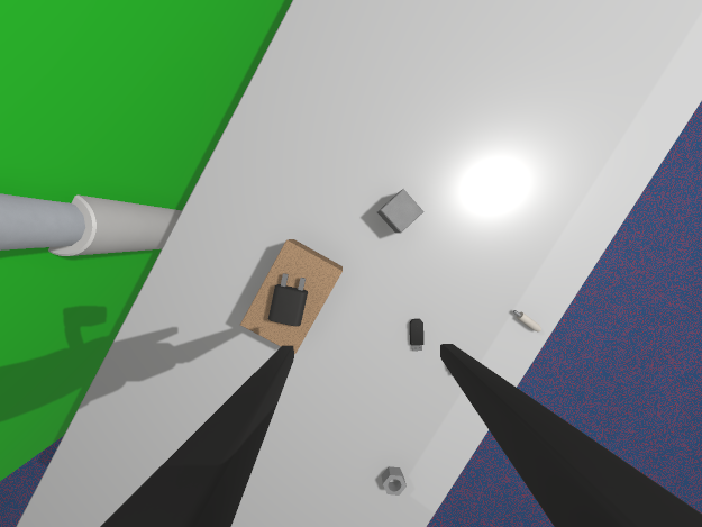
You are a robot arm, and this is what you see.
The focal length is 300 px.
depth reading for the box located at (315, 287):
38.0 centimetres.
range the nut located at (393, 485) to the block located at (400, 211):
42.3 centimetres.
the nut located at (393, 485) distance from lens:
46.5 centimetres.
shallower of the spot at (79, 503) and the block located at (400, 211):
The block located at (400, 211).
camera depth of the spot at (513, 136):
42.6 centimetres.
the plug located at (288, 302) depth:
36.2 centimetres.
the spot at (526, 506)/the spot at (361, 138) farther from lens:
The spot at (526, 506).
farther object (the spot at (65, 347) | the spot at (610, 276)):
The spot at (610, 276).
